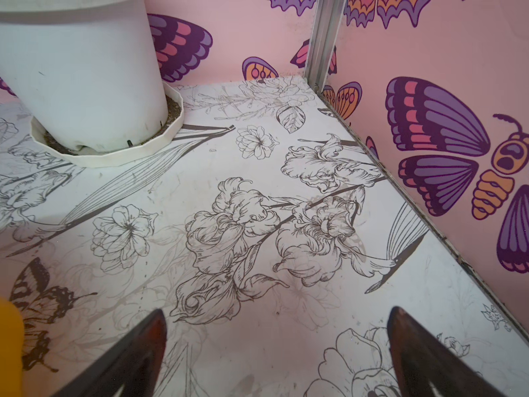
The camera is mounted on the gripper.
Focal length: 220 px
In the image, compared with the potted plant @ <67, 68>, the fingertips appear lower.
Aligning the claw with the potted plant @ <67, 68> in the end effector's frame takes 17.8 centimeters to the left and 9.3 centimeters up.
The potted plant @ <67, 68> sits 25.0 centimeters from the gripper's fingertips.
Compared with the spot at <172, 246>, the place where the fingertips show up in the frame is lower.
